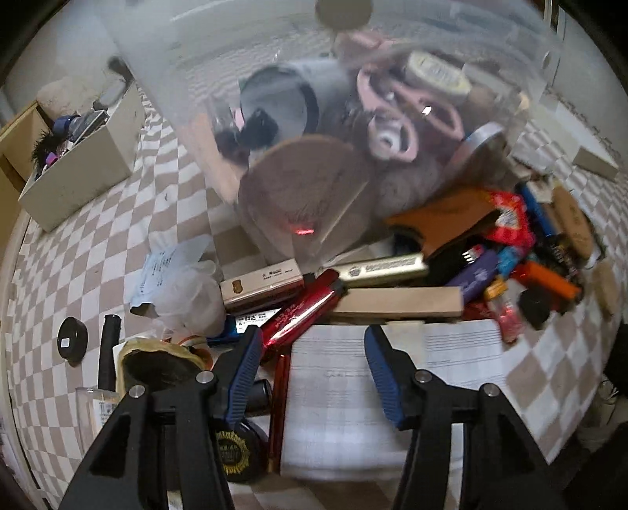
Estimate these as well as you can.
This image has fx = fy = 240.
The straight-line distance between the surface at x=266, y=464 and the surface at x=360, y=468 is 0.055 m.
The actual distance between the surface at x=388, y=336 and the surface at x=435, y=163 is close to 0.150 m.
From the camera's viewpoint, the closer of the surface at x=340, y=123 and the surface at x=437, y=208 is the surface at x=340, y=123.
